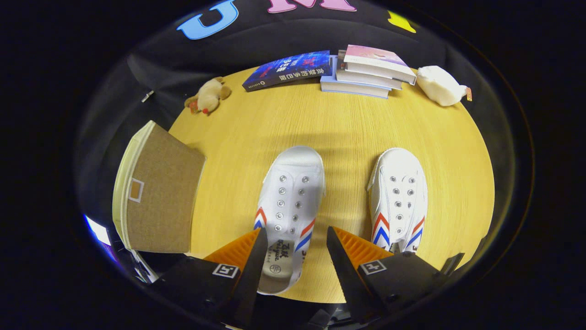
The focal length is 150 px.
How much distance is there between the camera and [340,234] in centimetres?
12.4

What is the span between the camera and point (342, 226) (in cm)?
20.0

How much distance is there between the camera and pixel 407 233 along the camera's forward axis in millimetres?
130

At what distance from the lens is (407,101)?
0.259 meters

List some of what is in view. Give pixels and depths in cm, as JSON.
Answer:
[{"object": "dark blue book", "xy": [289, 69], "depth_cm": 30.9}]

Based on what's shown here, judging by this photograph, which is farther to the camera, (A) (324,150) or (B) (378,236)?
(A) (324,150)

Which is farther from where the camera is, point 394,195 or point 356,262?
point 394,195

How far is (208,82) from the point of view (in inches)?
17.21

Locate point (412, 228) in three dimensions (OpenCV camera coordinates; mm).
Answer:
(141, 80, 131)

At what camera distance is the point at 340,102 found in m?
0.296

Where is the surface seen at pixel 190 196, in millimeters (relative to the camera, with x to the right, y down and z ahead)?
(-246, 68, 278)

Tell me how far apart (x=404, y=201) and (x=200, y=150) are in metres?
0.457

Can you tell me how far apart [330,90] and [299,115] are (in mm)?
118

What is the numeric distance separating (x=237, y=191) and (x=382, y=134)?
29.7 cm

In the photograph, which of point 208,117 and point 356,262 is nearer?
point 356,262

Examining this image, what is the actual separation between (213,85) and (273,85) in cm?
24.8

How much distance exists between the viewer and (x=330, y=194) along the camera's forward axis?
0.224m

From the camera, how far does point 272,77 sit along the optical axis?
0.335 m
